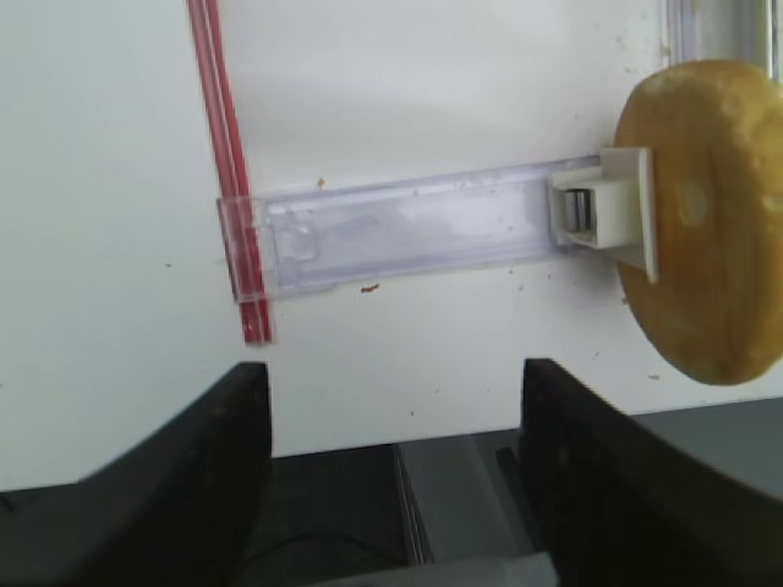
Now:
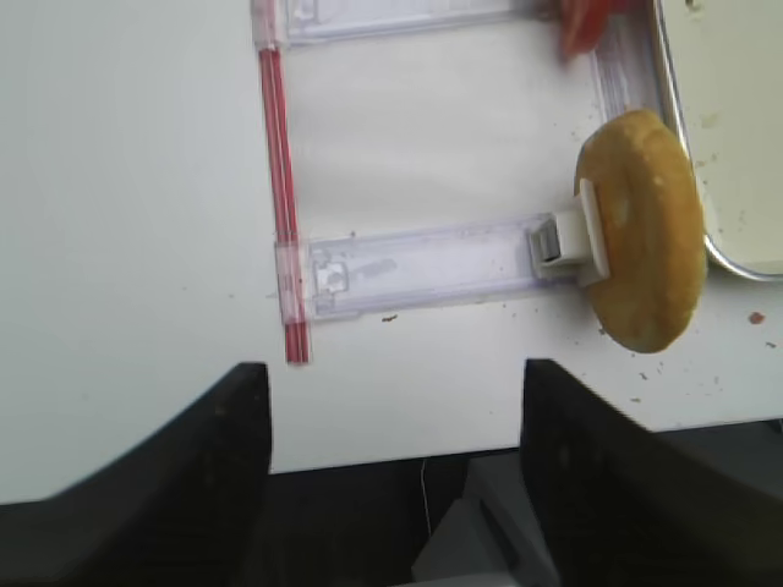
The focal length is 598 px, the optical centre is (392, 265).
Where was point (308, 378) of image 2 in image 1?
[274, 361]
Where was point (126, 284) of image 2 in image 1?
[28, 251]
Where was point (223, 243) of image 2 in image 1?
[149, 198]
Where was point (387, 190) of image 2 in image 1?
[365, 123]
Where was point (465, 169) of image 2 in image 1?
[470, 93]
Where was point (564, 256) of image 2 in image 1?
[602, 244]
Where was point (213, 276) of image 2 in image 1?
[141, 241]
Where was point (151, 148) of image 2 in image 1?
[30, 62]
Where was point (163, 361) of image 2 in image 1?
[91, 345]
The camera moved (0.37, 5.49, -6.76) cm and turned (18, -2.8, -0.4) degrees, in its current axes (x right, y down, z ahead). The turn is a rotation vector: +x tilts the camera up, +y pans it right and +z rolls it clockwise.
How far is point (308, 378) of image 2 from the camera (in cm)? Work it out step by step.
Same point in image 1: (274, 361)
Lens distortion: small
With the camera's turn undone = (274, 361) rotated by (-18, 2.8, 0.4) degrees = (292, 569)
Disparity in y = 569 - 378 = 191 px
Pixels from centre = 569 - 265 = 304 px
Depth = (focal length * move down - pixels from centre * move ahead) / disparity = (598 * 5.49 - 304 * (-6.76)) / 191 = (3283.02 - (-2055.04)) / 191 = 5338.06 / 191 = 27.9 cm
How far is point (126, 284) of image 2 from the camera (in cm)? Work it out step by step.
Same point in image 1: (28, 251)
Lens distortion: small
With the camera's turn undone = (28, 251) rotated by (-18, 2.8, 0.4) degrees = (52, 439)
Disparity in y = 439 - 284 = 155 px
Pixels from centre = 439 - 265 = 174 px
Depth = (focal length * move down - pixels from centre * move ahead) / disparity = (598 * 5.49 - 174 * (-6.76)) / 155 = (3283.02 - (-1176.24)) / 155 = 4459.26 / 155 = 28.8 cm
